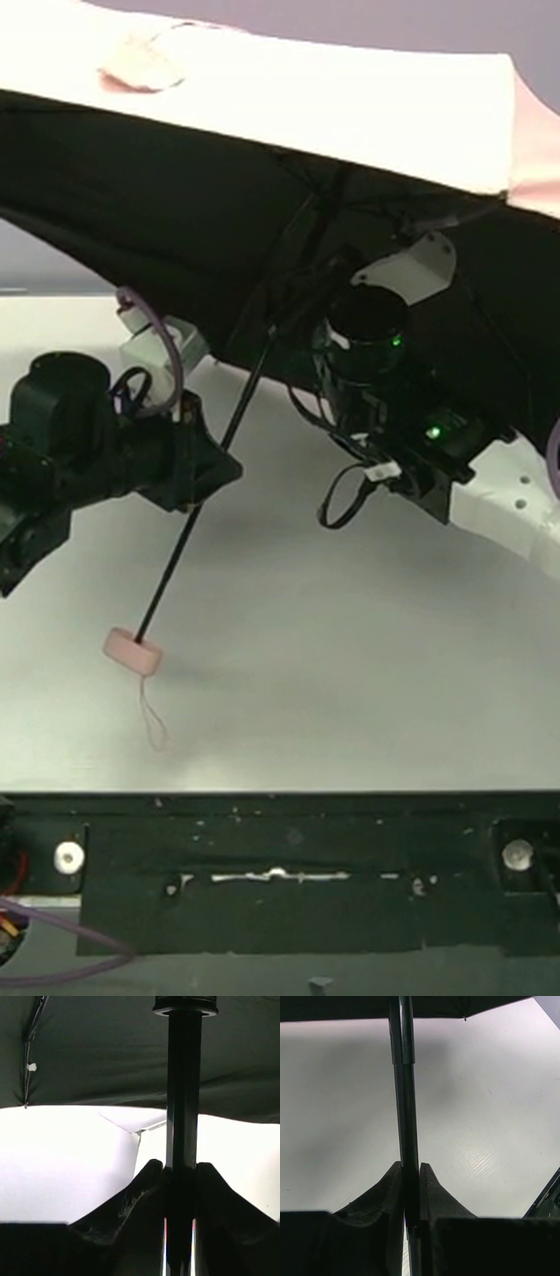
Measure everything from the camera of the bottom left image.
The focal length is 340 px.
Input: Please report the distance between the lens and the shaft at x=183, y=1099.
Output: 116 millimeters
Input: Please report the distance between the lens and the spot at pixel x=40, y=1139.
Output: 752 millimeters
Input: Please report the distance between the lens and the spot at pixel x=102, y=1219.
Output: 85 millimeters
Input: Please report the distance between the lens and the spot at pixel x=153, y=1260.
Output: 86 millimeters
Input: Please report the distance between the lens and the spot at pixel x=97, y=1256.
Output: 44 millimeters
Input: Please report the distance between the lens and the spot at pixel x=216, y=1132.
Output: 654 millimeters
